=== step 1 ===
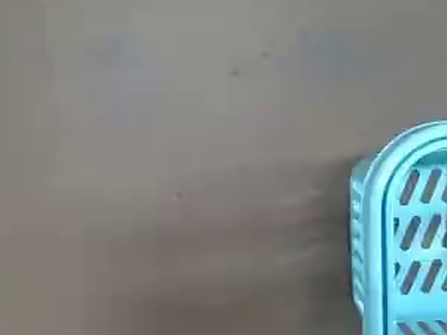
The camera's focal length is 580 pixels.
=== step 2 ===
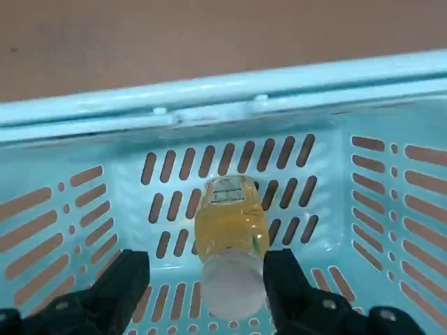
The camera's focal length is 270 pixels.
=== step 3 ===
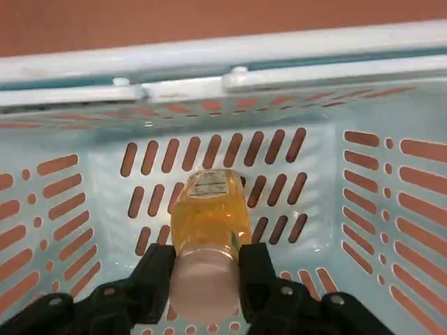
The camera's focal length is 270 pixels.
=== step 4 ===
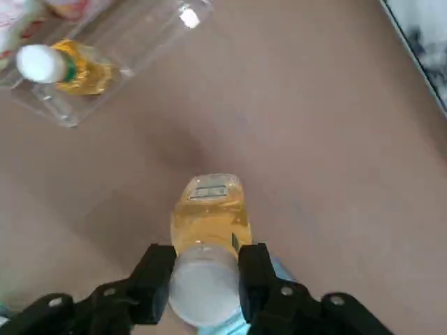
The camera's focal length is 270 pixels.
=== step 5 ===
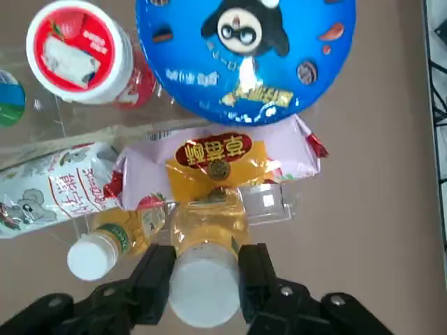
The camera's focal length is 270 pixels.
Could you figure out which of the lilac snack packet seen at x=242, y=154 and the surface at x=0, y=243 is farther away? the surface at x=0, y=243
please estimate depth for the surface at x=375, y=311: approx. 42.6 centimetres
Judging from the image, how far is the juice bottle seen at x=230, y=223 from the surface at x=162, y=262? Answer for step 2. approx. 17.2 centimetres
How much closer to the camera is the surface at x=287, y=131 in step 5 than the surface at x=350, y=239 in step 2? 8.6 centimetres
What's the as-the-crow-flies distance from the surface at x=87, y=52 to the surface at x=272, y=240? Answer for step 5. approx. 34.5 centimetres
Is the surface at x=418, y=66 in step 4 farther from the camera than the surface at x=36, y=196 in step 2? yep
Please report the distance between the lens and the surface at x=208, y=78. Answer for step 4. approx. 46.2 centimetres
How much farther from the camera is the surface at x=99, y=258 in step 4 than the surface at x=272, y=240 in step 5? 13.7 centimetres
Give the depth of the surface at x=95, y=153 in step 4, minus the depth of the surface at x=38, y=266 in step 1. -9.1 centimetres
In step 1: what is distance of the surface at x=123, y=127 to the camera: approx. 57.4 centimetres
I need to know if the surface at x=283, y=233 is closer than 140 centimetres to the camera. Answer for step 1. yep
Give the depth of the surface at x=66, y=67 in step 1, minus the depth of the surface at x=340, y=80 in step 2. 45.5 centimetres
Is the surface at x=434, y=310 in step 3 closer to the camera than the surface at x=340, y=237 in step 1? yep
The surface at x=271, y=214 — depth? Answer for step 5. approx. 40.3 centimetres
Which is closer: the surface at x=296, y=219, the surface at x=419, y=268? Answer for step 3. the surface at x=419, y=268
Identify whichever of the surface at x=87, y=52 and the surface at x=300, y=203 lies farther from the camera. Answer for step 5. the surface at x=300, y=203
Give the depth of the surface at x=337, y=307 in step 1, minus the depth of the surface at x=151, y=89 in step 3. 49.7 centimetres
